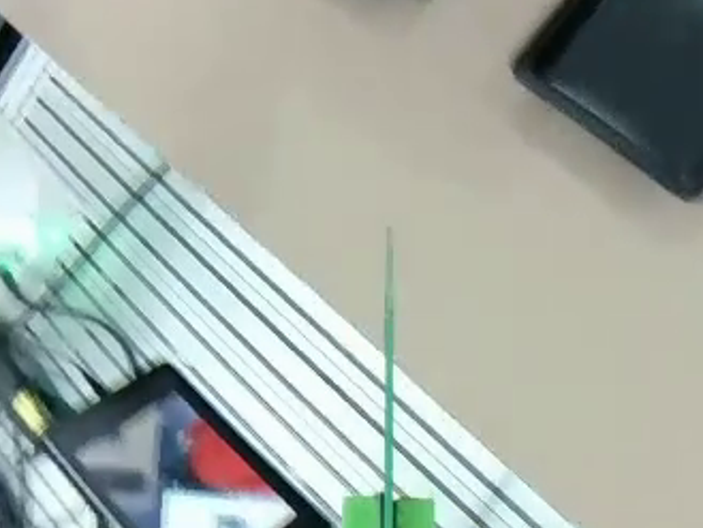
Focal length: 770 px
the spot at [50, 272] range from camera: 81.3 centimeters
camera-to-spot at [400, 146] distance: 51.3 centimeters
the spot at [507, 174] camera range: 48.2 centimeters
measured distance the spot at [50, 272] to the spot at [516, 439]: 57.2 centimeters
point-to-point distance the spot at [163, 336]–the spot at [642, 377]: 48.1 centimeters
